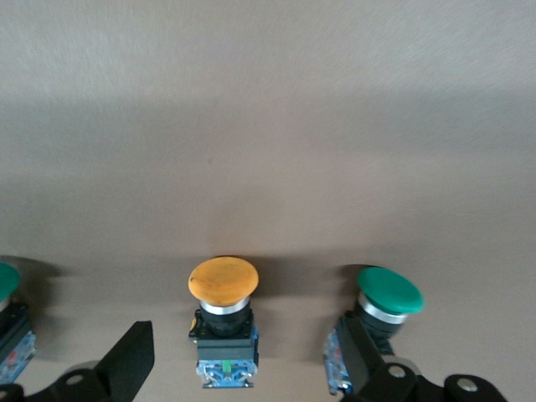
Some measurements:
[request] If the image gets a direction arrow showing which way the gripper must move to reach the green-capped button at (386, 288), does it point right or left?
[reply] Right
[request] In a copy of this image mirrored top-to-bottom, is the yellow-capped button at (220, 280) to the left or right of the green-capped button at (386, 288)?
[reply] Left
